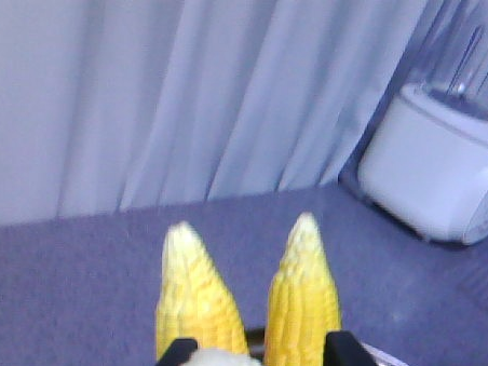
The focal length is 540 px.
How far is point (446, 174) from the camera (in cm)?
75.4
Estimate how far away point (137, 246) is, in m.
0.58
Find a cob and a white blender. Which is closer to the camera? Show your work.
Cob: pixel (303, 296), depth ≈ 28.7 cm
White blender: pixel (447, 161), depth ≈ 74.8 cm
Compare the depths: 28.7 < 74.8
Closer to the camera: cob
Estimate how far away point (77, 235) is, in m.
0.56
